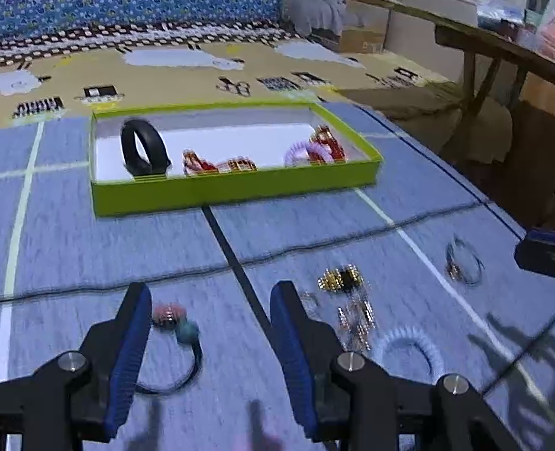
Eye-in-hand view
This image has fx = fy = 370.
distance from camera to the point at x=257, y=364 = 19 centimeters
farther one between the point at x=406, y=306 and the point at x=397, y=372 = the point at x=406, y=306
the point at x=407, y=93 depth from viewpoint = 92 centimeters
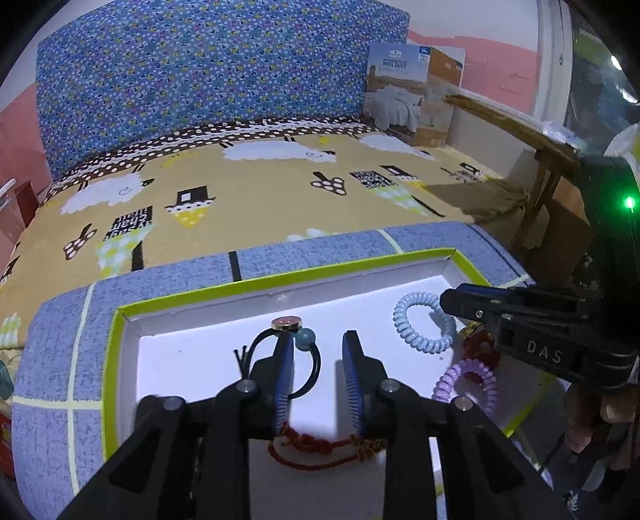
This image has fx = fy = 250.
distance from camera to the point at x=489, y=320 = 12 centimeters
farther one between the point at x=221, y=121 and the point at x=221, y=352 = the point at x=221, y=121
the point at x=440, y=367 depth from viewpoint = 15 centimeters
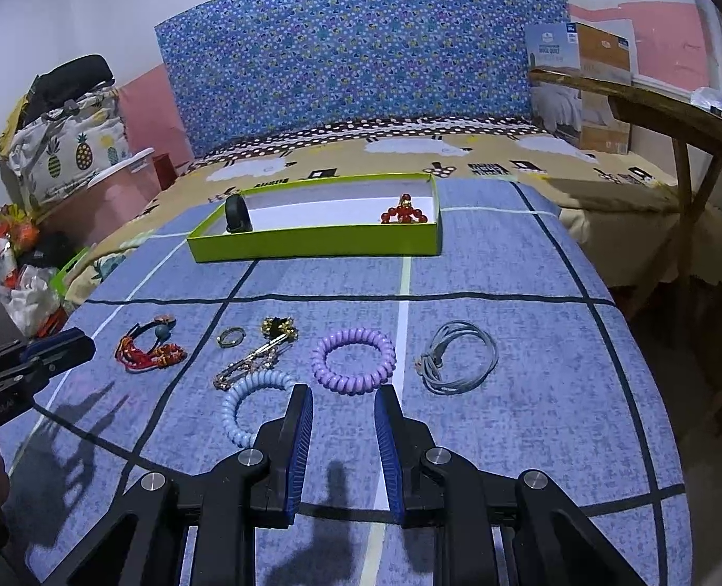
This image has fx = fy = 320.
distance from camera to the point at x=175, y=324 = 26 centimeters
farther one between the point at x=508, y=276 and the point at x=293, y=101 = the point at x=293, y=101
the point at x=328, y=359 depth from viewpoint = 21 centimeters
